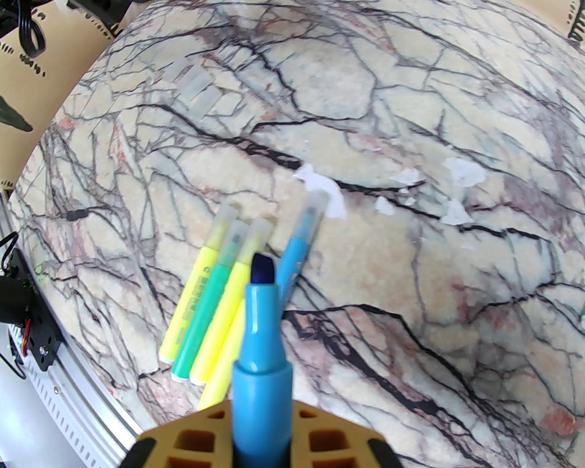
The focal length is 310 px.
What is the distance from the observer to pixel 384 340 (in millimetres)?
183

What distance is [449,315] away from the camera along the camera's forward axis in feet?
0.564

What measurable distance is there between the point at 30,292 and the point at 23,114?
374 millimetres

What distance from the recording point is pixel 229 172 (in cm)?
25.5

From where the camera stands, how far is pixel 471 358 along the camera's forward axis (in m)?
0.158

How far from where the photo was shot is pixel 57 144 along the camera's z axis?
38.3cm

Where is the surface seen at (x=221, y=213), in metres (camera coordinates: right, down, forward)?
(-0.032, -0.018, 0.234)

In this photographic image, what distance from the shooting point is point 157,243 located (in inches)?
10.26

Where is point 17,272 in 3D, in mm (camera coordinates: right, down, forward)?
(-357, 52, 330)

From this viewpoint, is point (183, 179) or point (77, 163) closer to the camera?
point (183, 179)

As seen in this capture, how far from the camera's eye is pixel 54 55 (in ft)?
1.324

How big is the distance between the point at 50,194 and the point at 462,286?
478mm

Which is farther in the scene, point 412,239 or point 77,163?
point 77,163

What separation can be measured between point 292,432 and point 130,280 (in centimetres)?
23.4

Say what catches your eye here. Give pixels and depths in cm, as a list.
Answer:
- blue pen [262, 328]: 6.0 cm

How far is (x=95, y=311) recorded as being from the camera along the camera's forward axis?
267mm

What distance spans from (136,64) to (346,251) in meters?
0.385
